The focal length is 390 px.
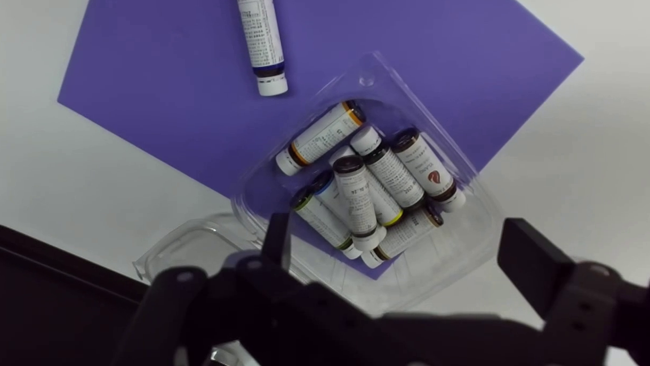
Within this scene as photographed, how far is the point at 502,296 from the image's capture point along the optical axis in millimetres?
404

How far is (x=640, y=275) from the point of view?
1.245ft

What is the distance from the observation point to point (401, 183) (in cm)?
31.7

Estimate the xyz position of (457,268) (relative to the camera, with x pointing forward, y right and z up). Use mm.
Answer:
(386, 131, -84)

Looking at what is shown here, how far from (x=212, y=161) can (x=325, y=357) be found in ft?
0.930

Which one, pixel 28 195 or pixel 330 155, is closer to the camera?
pixel 330 155

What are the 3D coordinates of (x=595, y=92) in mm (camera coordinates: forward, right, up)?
(301, 207, 70)

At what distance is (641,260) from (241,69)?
40.4cm

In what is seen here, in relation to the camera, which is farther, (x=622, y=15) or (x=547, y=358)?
(x=622, y=15)

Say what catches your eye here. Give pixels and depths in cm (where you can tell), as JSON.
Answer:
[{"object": "clear boxy plastic container", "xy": [463, 241]}, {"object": "small white cylindrical dark-ended bottle", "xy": [357, 198], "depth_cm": 29.8}]

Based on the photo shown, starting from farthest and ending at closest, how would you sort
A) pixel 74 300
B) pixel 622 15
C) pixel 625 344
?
pixel 74 300, pixel 622 15, pixel 625 344

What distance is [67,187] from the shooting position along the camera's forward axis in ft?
1.194

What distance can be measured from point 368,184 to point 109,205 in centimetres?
24.9

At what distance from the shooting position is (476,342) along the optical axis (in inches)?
3.46

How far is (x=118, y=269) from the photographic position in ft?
1.337

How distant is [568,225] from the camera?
1.173 ft

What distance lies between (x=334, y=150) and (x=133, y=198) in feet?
0.639

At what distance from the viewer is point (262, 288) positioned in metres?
0.104
